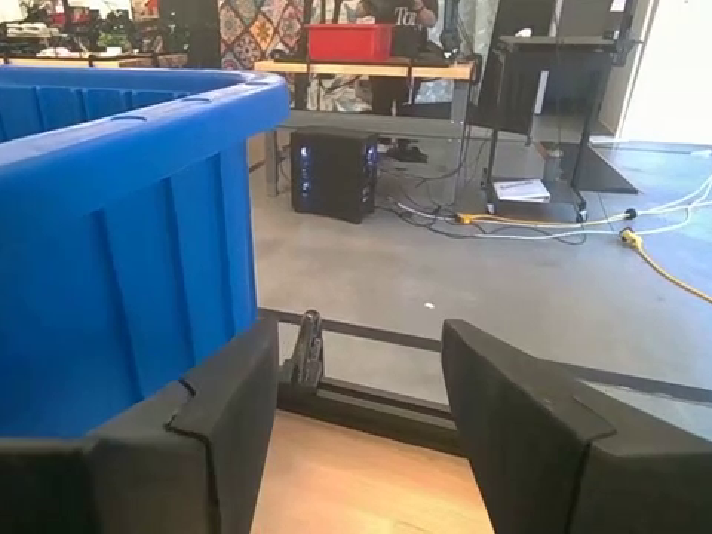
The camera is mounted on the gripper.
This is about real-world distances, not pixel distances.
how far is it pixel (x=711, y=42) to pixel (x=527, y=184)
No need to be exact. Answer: Looks like 2.4 meters.
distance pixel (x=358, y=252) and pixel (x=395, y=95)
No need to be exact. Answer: Straight line: 1.1 meters.
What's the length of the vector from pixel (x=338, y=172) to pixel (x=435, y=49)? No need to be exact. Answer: Estimated: 0.9 meters.
